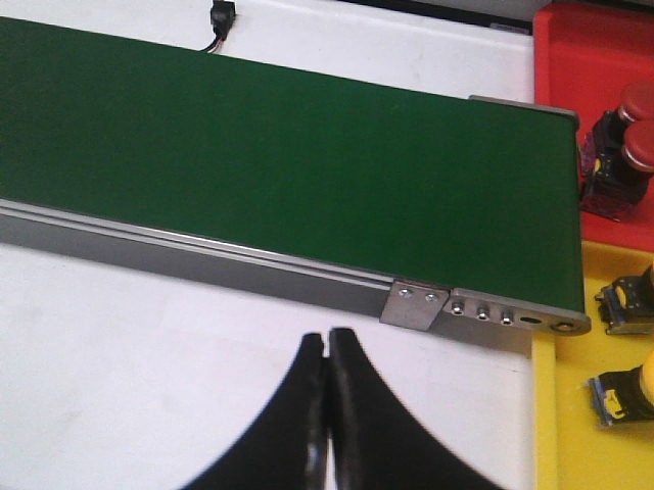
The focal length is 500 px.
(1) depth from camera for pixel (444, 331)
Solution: Looks like 0.350m.
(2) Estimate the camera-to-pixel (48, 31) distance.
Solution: Maybe 0.376m.
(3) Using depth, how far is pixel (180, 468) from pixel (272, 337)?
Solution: roughly 0.095m
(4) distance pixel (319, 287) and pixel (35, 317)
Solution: Roughly 0.195m.
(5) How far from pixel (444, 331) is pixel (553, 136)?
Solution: I get 0.154m.
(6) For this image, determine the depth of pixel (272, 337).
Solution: Around 0.343m.
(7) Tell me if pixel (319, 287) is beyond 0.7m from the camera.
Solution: no
